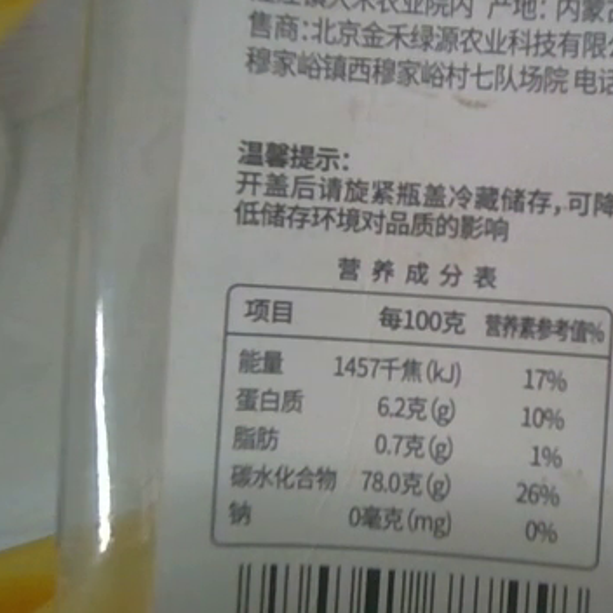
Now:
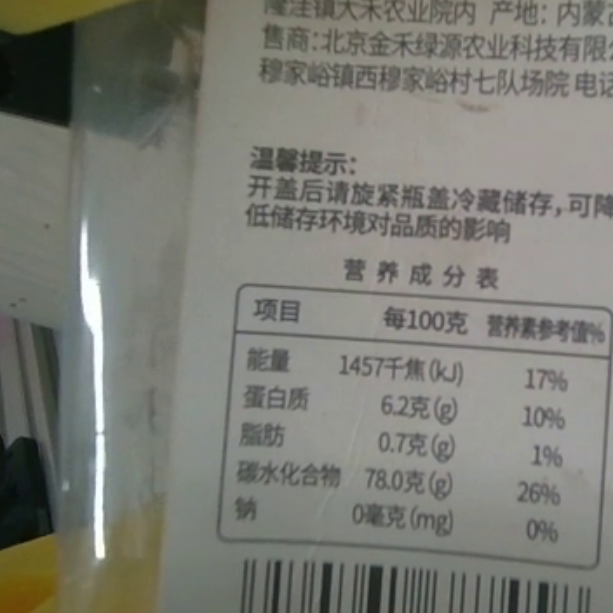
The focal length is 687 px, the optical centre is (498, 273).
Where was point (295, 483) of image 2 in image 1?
moved
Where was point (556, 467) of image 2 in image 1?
moved
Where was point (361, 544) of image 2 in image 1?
moved
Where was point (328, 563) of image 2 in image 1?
moved
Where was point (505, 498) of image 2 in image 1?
moved
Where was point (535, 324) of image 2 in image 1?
moved
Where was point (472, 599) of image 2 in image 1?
moved
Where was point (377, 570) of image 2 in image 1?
moved
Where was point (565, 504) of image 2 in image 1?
moved
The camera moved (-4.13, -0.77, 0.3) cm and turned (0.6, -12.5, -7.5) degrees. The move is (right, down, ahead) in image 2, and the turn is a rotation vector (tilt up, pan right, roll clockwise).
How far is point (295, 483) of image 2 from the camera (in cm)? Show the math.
In image 1: it moved, so can't triangulate
Depth by eye ≈ 6.8 cm
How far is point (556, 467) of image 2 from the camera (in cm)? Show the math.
In image 1: it moved, so can't triangulate
Depth by eye ≈ 6.3 cm
